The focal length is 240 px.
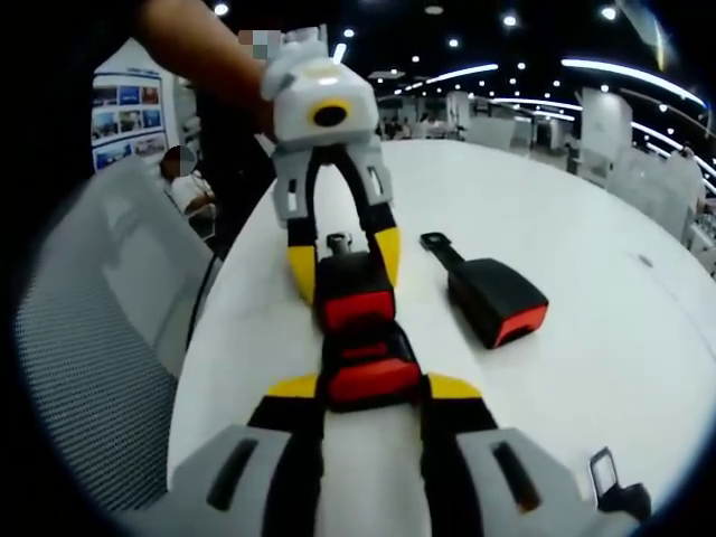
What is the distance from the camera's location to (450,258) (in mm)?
211

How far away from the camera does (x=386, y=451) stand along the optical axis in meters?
0.09

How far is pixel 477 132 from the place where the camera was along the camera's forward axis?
4.033 feet

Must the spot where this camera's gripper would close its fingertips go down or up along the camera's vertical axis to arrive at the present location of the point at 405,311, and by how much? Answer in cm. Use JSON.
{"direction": "up", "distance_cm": 3.5}

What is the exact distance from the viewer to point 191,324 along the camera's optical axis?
17.2 cm

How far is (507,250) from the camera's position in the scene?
224mm

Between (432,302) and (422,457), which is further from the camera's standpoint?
(432,302)

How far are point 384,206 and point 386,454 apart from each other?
167 millimetres

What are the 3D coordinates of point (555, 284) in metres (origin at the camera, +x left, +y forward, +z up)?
(-0.180, 0.171, -0.010)

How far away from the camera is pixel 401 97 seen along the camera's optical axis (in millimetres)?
4464

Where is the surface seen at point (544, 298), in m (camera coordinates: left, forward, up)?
(-0.116, 0.121, -0.015)

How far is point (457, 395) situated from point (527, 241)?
0.24 m

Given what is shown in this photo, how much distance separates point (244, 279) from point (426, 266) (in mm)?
181

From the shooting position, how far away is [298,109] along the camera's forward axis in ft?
0.39

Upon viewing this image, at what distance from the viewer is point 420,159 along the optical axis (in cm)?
69.5

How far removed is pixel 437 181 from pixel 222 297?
43.8 centimetres

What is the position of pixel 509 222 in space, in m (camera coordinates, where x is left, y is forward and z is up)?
(-0.201, 0.281, 0.073)

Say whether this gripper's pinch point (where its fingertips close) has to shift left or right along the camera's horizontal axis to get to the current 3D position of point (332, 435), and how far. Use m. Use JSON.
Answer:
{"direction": "left", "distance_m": 0.021}

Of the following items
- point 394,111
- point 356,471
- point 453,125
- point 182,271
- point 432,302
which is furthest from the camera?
point 394,111

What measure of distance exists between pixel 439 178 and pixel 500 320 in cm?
43.3

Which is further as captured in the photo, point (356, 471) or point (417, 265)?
point (417, 265)

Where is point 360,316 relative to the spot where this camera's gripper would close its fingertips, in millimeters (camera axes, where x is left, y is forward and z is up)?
(7, 16, 37)

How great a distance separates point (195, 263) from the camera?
0.22m

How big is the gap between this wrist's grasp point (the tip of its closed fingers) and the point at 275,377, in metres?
0.06

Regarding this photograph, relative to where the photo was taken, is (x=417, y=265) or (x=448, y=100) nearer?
(x=417, y=265)

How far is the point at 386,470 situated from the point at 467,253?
20.4cm

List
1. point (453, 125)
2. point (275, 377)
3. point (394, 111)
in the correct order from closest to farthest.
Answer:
point (275, 377), point (453, 125), point (394, 111)
